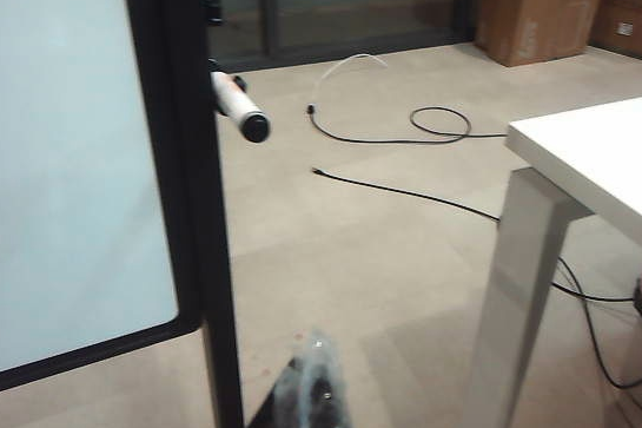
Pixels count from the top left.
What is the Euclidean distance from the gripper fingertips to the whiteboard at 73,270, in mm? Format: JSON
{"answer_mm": 282}

